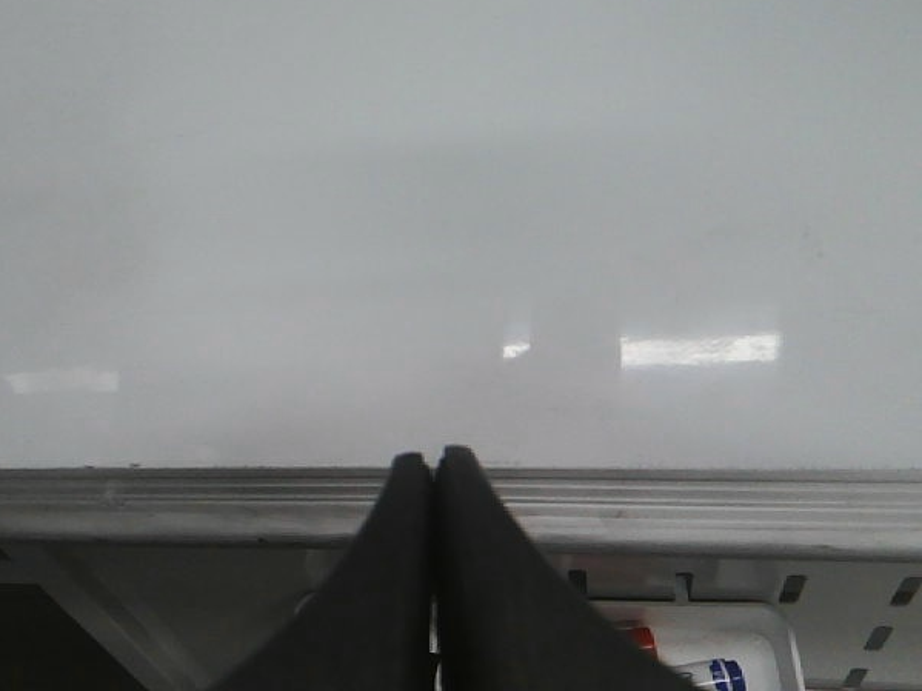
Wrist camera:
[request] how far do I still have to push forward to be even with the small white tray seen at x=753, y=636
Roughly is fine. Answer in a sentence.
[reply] The along-axis distance from the fingertips to the small white tray works out to 134 millimeters.
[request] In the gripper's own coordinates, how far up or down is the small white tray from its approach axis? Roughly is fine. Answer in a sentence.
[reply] For the arm to point straight at the small white tray, its up/down shift in the gripper's own frame is 156 millimeters down.
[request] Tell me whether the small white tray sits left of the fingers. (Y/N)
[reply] N.
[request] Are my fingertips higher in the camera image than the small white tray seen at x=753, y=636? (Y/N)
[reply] Y.
